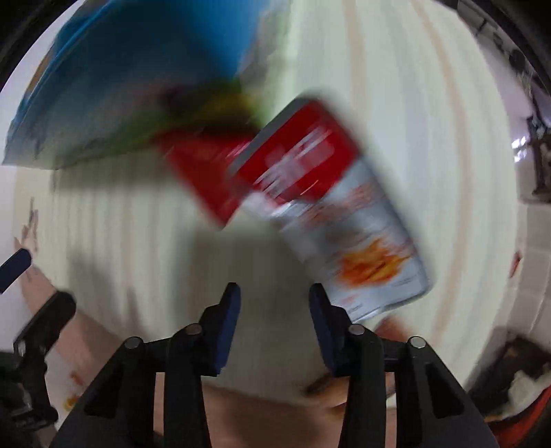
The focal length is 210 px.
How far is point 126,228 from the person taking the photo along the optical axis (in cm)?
14.2

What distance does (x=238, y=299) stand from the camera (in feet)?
0.36

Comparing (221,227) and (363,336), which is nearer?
(363,336)

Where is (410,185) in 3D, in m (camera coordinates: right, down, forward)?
(0.080, -0.028, 0.103)

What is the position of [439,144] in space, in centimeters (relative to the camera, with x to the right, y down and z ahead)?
(10.7, -5.8, 9.6)

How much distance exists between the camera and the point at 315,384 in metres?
0.12

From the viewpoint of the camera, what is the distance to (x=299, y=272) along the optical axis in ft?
0.40

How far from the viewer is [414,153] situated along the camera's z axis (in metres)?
0.10

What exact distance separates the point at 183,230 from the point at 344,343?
11.4cm

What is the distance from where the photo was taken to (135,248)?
0.14m

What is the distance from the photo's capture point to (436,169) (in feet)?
0.32

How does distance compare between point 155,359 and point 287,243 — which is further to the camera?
point 287,243

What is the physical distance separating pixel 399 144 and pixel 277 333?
14.0 cm

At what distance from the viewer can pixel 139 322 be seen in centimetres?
14.8

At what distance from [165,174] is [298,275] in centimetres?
11.2

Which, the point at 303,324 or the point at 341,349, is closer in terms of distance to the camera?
the point at 341,349

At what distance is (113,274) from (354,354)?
7.65 inches

